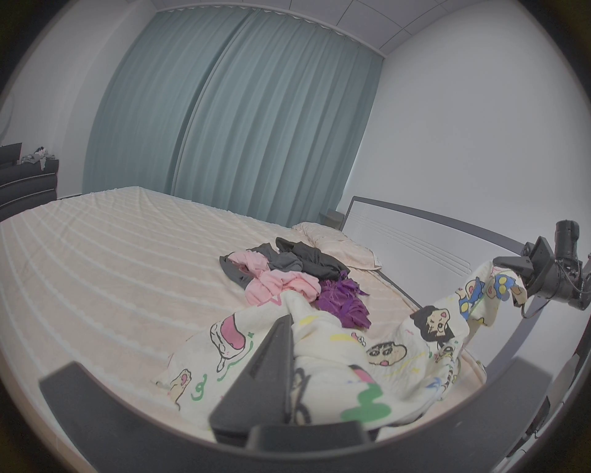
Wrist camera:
[request] What is the distance between the camera and the surface at (351, 314)? No need to be exact.
[reply] ~40 cm
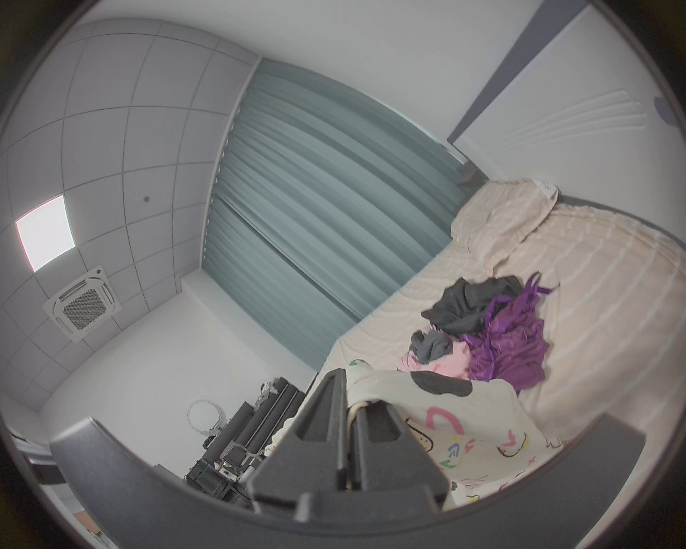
[request] What is the distance between the camera and the surface at (440, 310)? No need to be exact.
[reply] ~56 cm
